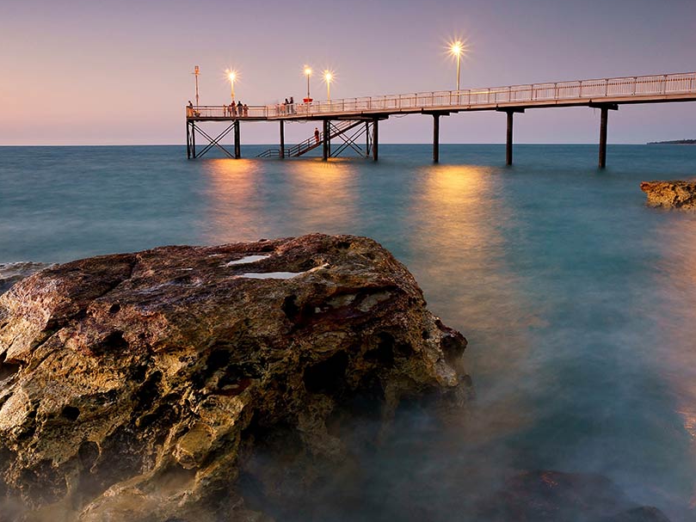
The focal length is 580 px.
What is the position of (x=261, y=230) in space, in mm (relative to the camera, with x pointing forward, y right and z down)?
(18797, -2834, -982)

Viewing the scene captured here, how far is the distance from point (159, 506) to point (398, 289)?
8.06ft

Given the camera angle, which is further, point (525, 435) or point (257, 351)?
point (525, 435)

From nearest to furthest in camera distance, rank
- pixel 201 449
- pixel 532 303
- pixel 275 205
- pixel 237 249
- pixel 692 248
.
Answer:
pixel 201 449, pixel 237 249, pixel 532 303, pixel 692 248, pixel 275 205

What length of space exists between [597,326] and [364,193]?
20.9 meters

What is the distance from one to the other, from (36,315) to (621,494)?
477cm

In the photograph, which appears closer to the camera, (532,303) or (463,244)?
(532,303)

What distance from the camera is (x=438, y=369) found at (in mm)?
5033

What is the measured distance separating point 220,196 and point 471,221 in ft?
45.7

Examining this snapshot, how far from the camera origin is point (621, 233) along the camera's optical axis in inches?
613

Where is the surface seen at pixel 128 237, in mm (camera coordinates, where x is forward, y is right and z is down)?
(17489, -6644, -703)

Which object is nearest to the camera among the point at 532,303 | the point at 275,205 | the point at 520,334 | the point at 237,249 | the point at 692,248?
the point at 237,249

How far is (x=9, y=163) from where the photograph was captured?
67.6 meters

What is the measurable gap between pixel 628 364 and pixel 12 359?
6.41 metres

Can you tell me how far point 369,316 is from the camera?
4669 mm

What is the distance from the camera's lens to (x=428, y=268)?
39.7ft

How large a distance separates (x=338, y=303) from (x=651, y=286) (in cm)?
784

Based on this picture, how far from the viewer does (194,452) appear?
145 inches

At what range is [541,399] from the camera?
600 centimetres

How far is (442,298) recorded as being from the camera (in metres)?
9.62

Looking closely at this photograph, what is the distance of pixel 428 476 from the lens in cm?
459

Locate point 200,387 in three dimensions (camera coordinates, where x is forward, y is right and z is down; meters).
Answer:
(3.88, -0.99, 0.85)
